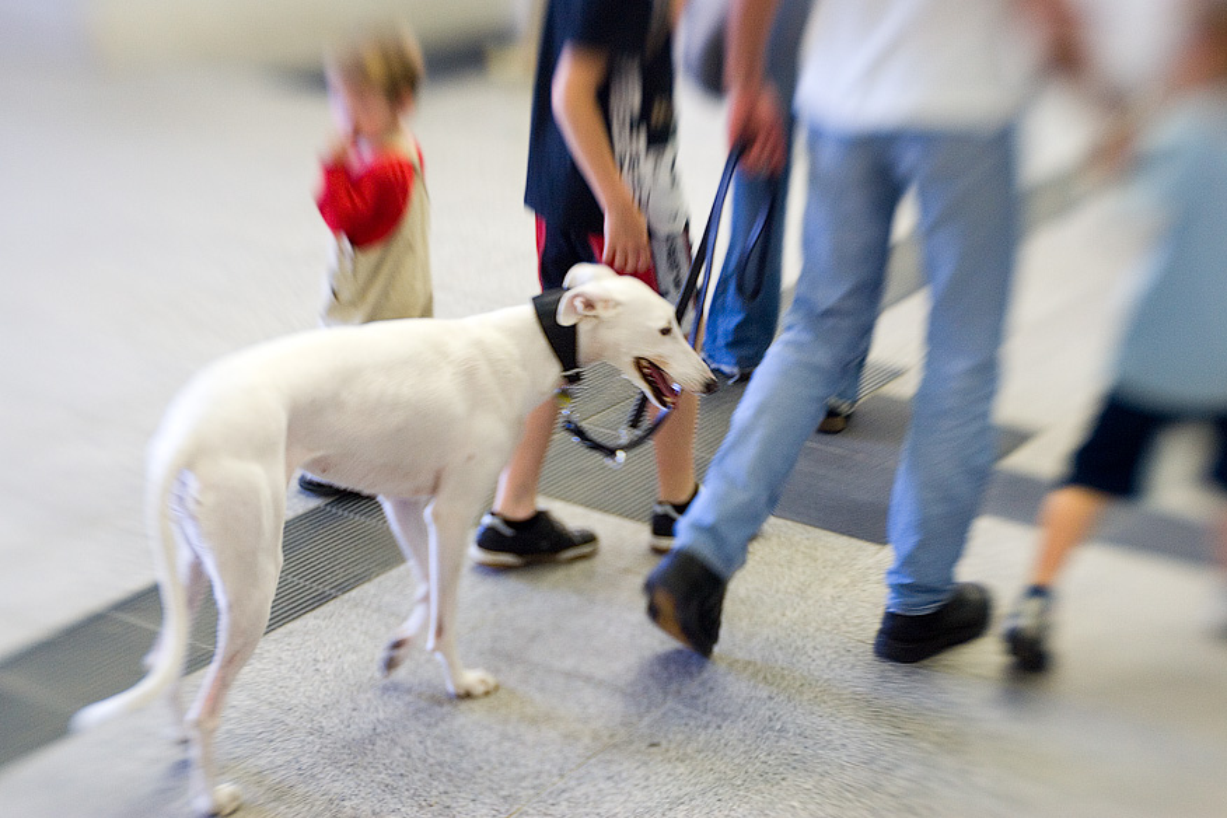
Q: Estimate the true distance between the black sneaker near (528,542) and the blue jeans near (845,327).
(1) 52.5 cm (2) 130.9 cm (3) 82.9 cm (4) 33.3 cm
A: 3
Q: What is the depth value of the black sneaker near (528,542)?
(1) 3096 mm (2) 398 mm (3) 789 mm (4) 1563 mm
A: 1
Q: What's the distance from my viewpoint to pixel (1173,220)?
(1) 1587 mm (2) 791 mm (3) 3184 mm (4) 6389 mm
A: 1
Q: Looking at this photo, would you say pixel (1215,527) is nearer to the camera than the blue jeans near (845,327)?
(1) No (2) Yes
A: 2
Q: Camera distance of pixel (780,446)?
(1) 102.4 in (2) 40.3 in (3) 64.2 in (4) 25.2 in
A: 1
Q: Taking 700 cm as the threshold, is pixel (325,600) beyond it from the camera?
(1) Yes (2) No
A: 2
